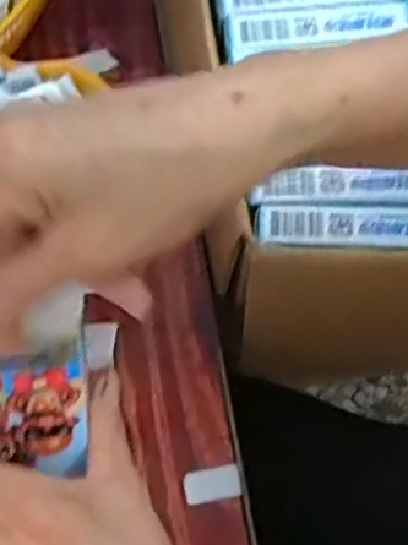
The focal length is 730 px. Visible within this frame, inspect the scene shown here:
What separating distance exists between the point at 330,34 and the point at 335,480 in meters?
0.299

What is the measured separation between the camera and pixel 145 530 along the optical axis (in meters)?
0.291

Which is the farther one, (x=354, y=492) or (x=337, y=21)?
(x=354, y=492)

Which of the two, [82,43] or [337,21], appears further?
[82,43]

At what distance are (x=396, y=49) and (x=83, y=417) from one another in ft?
0.611

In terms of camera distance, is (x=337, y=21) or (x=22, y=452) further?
(x=337, y=21)

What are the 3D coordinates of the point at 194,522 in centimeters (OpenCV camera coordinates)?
(-0.5, 14.0, 39.6)

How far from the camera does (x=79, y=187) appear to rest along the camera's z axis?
230mm

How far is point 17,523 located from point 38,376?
5.8cm

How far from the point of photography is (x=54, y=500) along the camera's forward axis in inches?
10.91

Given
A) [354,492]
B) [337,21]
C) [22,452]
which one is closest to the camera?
[22,452]

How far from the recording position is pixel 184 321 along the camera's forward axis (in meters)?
0.435

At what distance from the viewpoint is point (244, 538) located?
393 millimetres

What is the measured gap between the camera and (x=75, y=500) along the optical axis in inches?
11.07

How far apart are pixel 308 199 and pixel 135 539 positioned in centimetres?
17.8

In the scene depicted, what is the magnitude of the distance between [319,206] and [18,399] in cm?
16.9

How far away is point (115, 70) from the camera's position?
50.2 centimetres

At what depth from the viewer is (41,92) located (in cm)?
43.0

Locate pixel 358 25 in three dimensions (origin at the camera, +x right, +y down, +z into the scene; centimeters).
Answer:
(7.7, -12.4, 38.4)

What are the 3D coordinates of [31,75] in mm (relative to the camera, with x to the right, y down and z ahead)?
(-102, -115, 434)

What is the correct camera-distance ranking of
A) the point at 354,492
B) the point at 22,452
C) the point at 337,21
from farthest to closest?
the point at 354,492, the point at 337,21, the point at 22,452

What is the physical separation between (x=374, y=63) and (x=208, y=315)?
0.215m

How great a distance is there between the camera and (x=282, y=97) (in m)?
0.240
